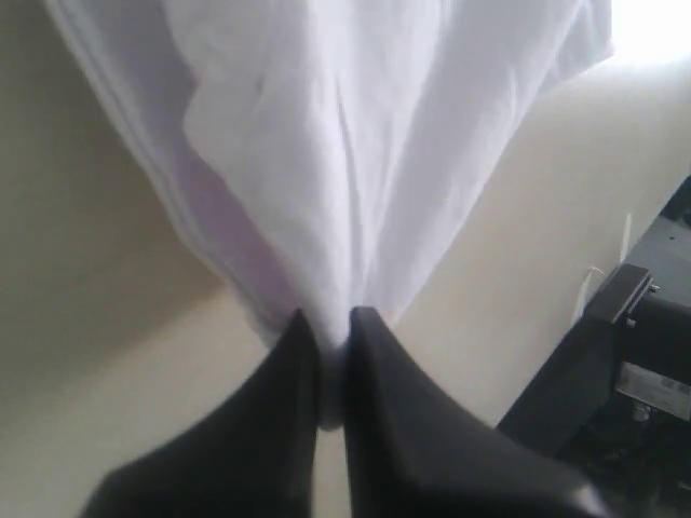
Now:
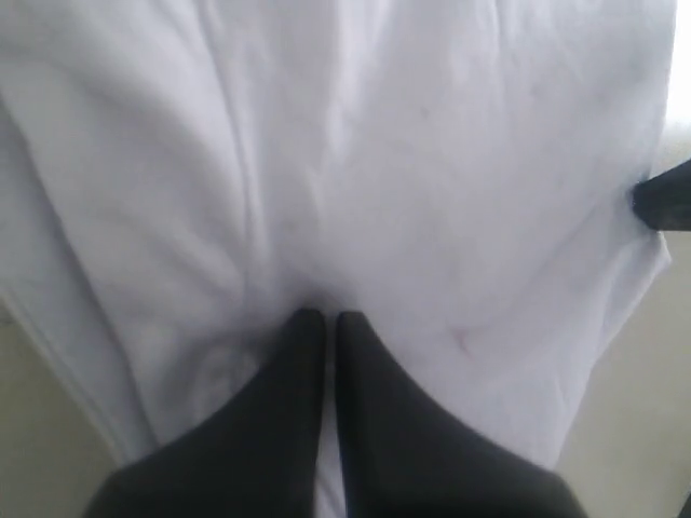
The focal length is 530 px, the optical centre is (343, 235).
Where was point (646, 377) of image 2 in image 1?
[543, 197]
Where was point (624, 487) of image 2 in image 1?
[512, 293]
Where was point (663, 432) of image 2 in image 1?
[551, 258]
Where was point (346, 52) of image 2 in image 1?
out of view
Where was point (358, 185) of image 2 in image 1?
out of view
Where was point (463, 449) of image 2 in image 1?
on the gripper
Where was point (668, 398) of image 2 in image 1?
[560, 228]
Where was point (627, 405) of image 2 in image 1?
[524, 216]
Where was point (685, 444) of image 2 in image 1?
[568, 279]
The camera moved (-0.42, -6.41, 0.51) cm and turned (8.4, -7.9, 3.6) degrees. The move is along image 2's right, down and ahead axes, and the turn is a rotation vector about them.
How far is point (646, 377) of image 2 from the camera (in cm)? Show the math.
Match in image 1: (543, 197)
Lens distortion: small
Without the rotation = (543, 197) rotated by (-8.4, 7.9, -3.6) degrees = (631, 259)
Parallax in y = 259 - 377 = -118 px
Pixels from centre = 259 - 235 = 24 px
Depth = (focal length * move down - pixels from centre * move ahead) / parallax = (530 * (-6.41) - 24 * 0.51) / (-118) = (-3397.3 - 12.24) / (-118) = -3409.54 / (-118) = 28.9 cm
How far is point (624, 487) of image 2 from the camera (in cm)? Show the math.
Match in image 1: (512, 293)
Lens distortion: small
Without the rotation = (512, 293) rotated by (-8.4, 7.9, -3.6) degrees = (609, 365)
Parallax in y = 365 - 487 = -122 px
Pixels from centre = 365 - 235 = 130 px
Depth = (focal length * move down - pixels from centre * move ahead) / parallax = (530 * (-6.41) - 130 * 0.51) / (-122) = (-3397.3 - 66.3) / (-122) = -3463.6 / (-122) = 28.4 cm
